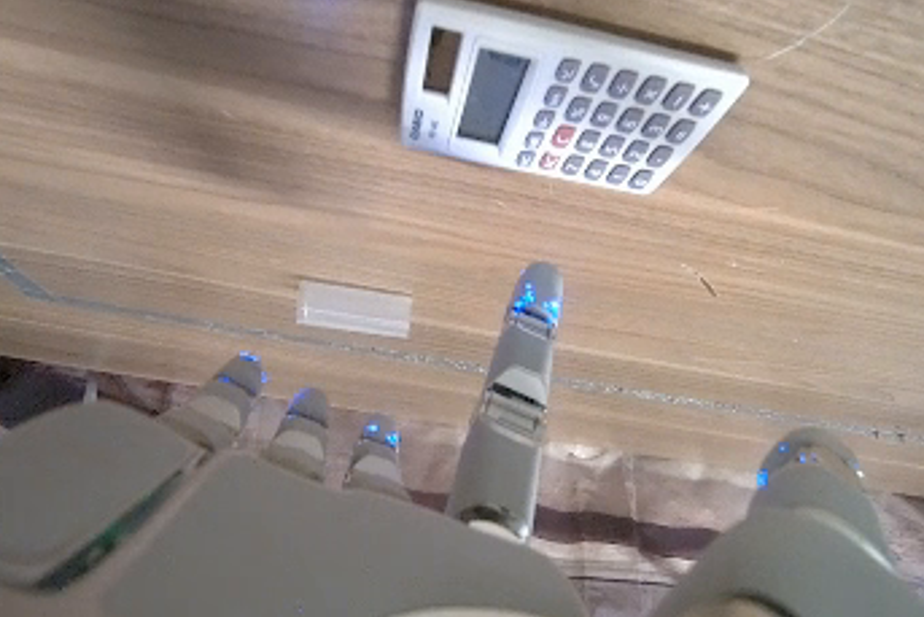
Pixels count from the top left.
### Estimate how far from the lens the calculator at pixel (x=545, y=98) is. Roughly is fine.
0.16 m

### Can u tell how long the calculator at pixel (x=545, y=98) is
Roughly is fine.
0.08 m

